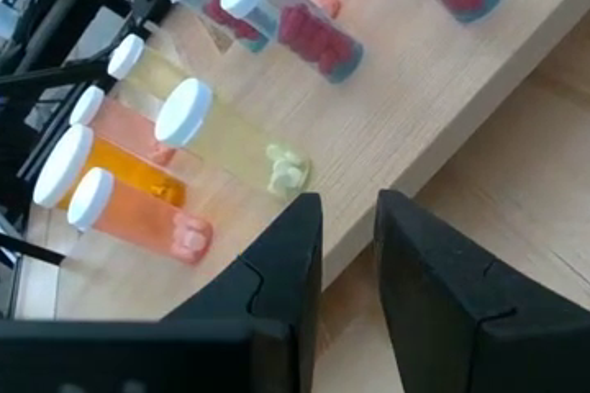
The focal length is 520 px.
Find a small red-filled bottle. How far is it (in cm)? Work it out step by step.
Location: (115, 210)
Edges: (75, 192), (203, 255)
Span in pixels = √((203 − 75)² + (255 − 192)²) = 143 px
True span ≈ 7.0 cm
Distance from the camera = focal length × true span ÷ span in pixels = 520 × 7.0 ÷ 143 = 25.5 cm
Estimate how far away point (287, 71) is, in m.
0.286
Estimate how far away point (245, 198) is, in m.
0.262
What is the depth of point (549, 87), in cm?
20.6
